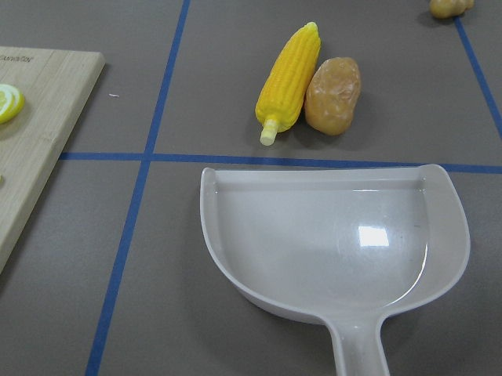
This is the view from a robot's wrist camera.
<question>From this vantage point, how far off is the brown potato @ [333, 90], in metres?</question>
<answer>about 0.391 metres</answer>
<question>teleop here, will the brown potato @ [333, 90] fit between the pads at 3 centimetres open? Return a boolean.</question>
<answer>false</answer>
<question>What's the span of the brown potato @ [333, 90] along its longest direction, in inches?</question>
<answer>about 3.5 inches</answer>
